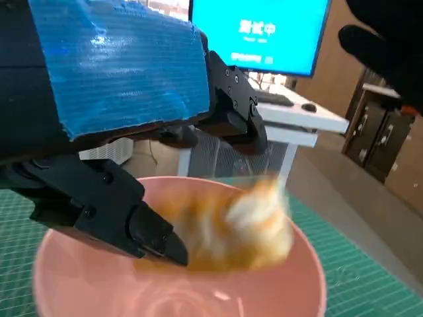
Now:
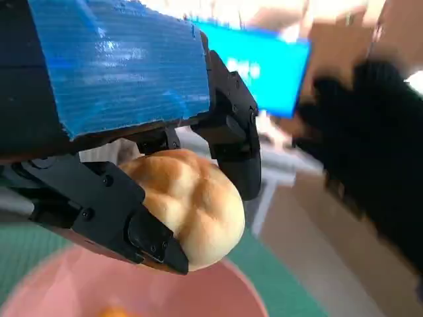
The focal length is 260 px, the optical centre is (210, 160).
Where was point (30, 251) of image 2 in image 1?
hidden
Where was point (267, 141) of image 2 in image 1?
[283, 104]
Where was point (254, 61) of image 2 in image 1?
[268, 22]
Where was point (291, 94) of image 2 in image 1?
[308, 51]
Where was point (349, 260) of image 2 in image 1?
[372, 222]
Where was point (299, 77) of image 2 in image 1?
[315, 33]
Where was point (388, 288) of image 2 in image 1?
[414, 248]
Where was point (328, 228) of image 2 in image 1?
[350, 192]
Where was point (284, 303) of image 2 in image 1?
[319, 248]
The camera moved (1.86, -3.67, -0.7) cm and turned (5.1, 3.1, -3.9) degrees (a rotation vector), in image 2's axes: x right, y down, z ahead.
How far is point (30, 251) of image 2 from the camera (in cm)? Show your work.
Same point in image 1: hidden, so can't triangulate
Depth ≈ 33.1 cm
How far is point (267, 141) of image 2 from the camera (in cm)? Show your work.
Same point in image 1: (283, 104)
Lens distortion: small
Without the rotation = (283, 104) rotated by (-5.1, -3.1, 3.9) degrees = (270, 133)
Shift in y = 133 − 141 = -8 px, too small to triangulate
Depth ≈ 108.0 cm
